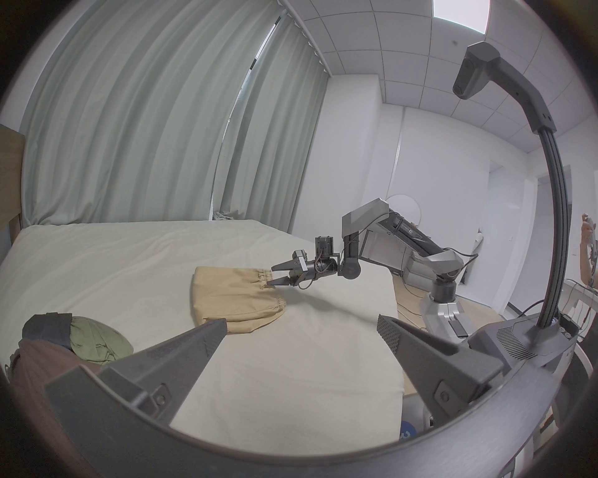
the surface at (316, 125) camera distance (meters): 2.1
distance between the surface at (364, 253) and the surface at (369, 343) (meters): 2.5
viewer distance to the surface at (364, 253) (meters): 2.7
